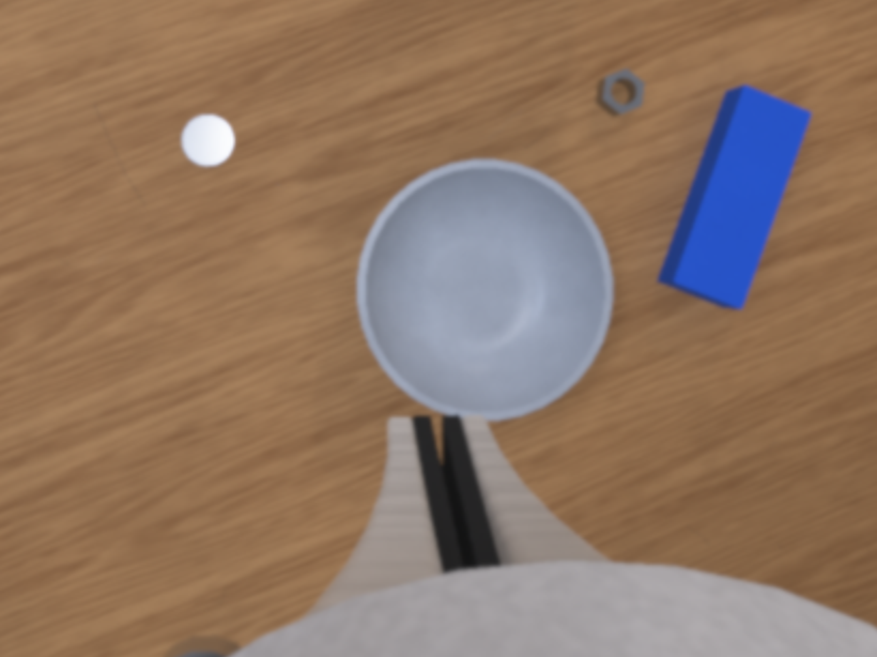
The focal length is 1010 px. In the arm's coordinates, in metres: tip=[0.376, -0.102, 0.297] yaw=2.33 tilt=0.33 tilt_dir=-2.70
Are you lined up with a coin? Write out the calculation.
Coin: pixel (208, 140)
Where the gripper would land: (285, 323)
Error right in the picture ~ -0.028 m
Error up in the picture ~ 0.072 m
Picture right, in the arm's axes = (cos(yaw), sin(yaw)) = (cos(2.33), sin(2.33)) = (-0.688, 0.725)
Picture up, in the arm's axes = (-sin(yaw), cos(yaw)) = (-0.725, -0.688)
Move = error right * picture right + error up * picture up = -0.028 * (-0.688, 0.725) + 0.072 * (-0.725, -0.688) = (-0.033, -0.070) m
Target = tip + move = (0.376, -0.102) + (-0.033, -0.070) = (0.343, -0.172) m
Distance to move = sqrt((-0.033)**2 + (-0.070)**2) = 0.077 m
Lined up (within 0.02 m)? 0.077 >= 0.02, so no
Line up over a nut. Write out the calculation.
Nut: pixel (632, 88)
Where the gripper would land: (285, 323)
Error right in the picture ~ 0.141 m
Error up in the picture ~ 0.091 m
Picture right, in the arm's axes = (cos(yaw), sin(yaw)) = (cos(2.33), sin(2.33)) = (-0.688, 0.725)
Picture up, in the arm's axes = (-sin(yaw), cos(yaw)) = (-0.725, -0.688)
Move = error right * picture right + error up * picture up = 0.141 * (-0.688, 0.725) + 0.091 * (-0.725, -0.688) = (-0.163, 0.040) m
Target = tip + move = (0.376, -0.102) + (-0.163, 0.040) = (0.213, -0.062) m
Distance to move = sqrt((-0.163)**2 + 0.040**2) = 0.168 m
Lined up already (within 0.02 m)? 0.168 >= 0.02, so no
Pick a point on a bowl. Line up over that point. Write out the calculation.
Bowl: pixel (484, 289)
Where the gripper would land: (285, 323)
Error right in the picture ~ 0.078 m
Error up in the picture ~ 0.011 m
Picture right, in the arm's axes = (cos(yaw), sin(yaw)) = (cos(2.33), sin(2.33)) = (-0.688, 0.725)
Picture up, in the arm's axes = (-sin(yaw), cos(yaw)) = (-0.725, -0.688)
Move = error right * picture right + error up * picture up = 0.078 * (-0.688, 0.725) + 0.011 * (-0.725, -0.688) = (-0.062, 0.049) m
Target = tip + move = (0.376, -0.102) + (-0.062, 0.049) = (0.314, -0.053) m
Distance to move = sqrt((-0.062)**2 + 0.049**2) = 0.079 m
Lined up already (within 0.02 m)? 0.079 >= 0.02, so no
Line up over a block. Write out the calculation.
Block: pixel (734, 197)
Where the gripper would land: (285, 323)
Error right in the picture ~ 0.176 m
Error up in the picture ~ 0.045 m
Picture right, in the arm's axes = (cos(yaw), sin(yaw)) = (cos(2.33), sin(2.33)) = (-0.688, 0.725)
Picture up, in the arm's axes = (-sin(yaw), cos(yaw)) = (-0.725, -0.688)
Move = error right * picture right + error up * picture up = 0.176 * (-0.688, 0.725) + 0.045 * (-0.725, -0.688) = (-0.154, 0.097) m
Target = tip + move = (0.376, -0.102) + (-0.154, 0.097) = (0.222, -0.005) m
Distance to move = sqrt((-0.154)**2 + 0.097**2) = 0.182 m
Lined up already (within 0.02 m)? 0.182 >= 0.02, so no
